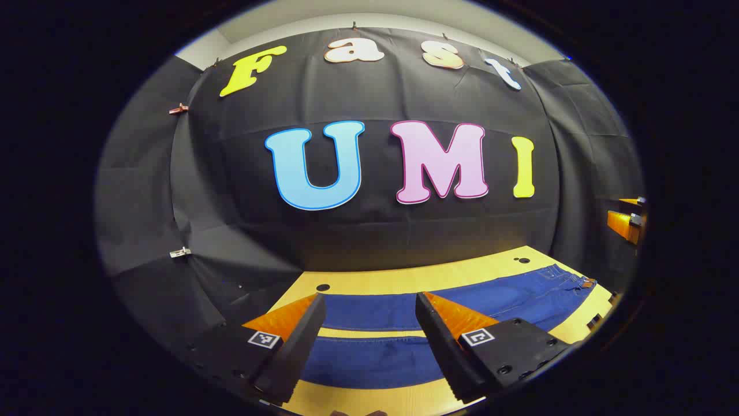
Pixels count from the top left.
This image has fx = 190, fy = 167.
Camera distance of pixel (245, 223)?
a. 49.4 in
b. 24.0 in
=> b
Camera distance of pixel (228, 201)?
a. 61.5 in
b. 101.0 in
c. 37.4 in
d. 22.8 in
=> d
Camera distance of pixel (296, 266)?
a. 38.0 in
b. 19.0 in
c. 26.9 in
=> c
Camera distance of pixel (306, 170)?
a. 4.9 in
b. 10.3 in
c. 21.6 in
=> c
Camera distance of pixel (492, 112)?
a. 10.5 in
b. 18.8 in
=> b
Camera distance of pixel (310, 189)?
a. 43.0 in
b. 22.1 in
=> b
